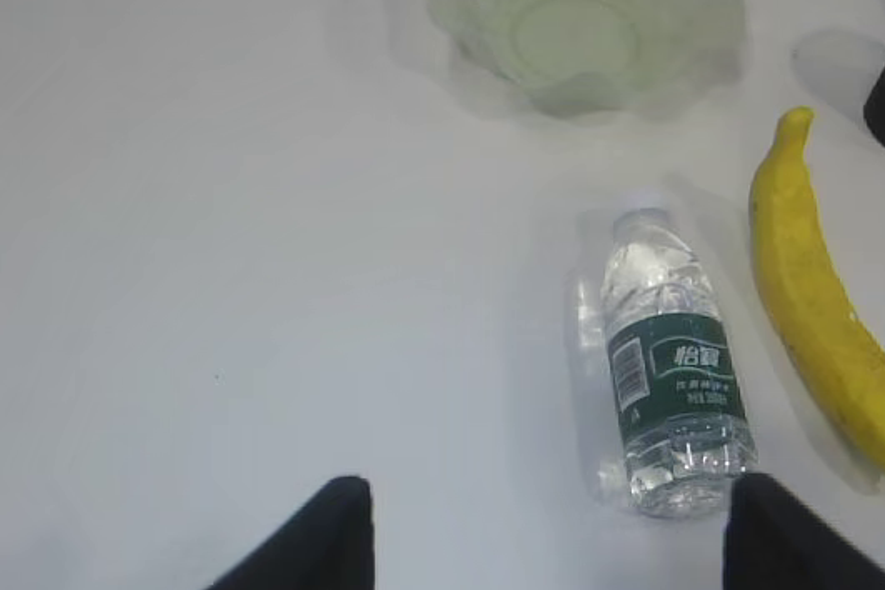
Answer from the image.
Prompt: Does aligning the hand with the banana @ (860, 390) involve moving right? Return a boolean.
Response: true

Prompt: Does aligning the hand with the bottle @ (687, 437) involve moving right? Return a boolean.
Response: true

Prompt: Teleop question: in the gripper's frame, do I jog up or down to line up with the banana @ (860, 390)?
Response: down

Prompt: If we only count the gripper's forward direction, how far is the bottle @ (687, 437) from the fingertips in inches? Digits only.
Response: 8

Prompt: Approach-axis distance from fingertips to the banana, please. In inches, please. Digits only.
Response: 10

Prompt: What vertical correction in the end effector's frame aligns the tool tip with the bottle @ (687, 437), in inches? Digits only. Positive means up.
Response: -4

